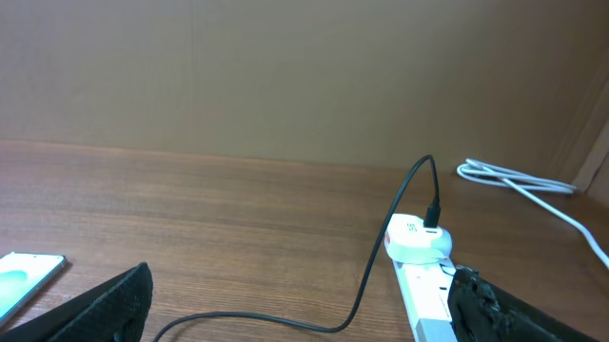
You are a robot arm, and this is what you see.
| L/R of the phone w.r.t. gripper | left |
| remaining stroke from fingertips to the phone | 17.4 cm |
